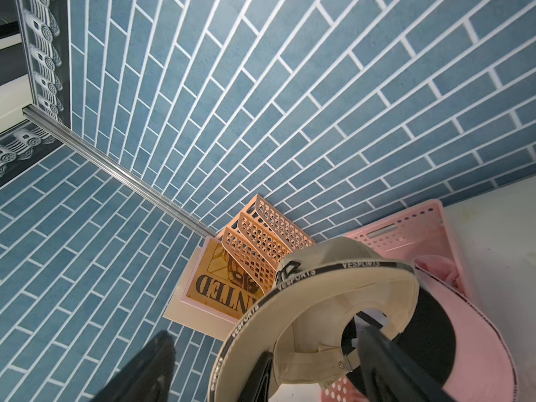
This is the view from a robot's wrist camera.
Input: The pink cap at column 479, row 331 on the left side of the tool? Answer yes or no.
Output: no
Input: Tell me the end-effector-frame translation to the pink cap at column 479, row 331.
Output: 10.0 inches right; 5.9 inches down; 4.5 inches forward
